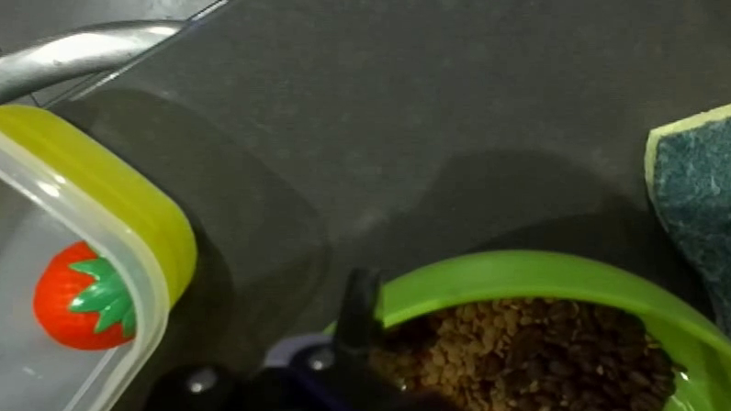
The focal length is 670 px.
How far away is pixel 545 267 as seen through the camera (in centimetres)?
19.7

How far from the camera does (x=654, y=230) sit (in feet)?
0.842

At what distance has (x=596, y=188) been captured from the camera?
0.256 m

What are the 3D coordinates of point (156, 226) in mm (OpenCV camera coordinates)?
(-73, 7, 247)

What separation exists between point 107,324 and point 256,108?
96mm

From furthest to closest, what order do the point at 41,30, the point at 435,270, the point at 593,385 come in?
the point at 41,30 → the point at 593,385 → the point at 435,270

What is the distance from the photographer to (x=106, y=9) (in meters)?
1.159

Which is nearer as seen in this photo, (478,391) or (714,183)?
(714,183)

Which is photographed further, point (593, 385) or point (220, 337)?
point (220, 337)

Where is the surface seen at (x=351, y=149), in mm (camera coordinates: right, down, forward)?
(-5, -22, 267)

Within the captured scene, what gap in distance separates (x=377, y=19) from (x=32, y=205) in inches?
6.39

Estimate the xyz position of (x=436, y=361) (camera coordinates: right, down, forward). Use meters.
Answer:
(0.029, 0.063, 0.266)

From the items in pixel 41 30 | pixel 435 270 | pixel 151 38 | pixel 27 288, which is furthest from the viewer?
pixel 41 30

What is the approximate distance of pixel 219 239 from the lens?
0.286 m

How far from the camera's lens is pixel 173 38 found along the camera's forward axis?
26.8 centimetres

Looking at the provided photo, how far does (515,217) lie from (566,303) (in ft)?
0.128

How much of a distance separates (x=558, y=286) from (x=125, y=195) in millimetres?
156

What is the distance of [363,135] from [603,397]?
13.9cm

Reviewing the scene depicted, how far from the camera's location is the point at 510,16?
24.4cm

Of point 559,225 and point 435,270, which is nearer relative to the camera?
point 435,270

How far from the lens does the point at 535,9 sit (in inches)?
9.51

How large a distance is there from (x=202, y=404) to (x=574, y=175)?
189 millimetres

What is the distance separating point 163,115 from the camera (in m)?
0.275
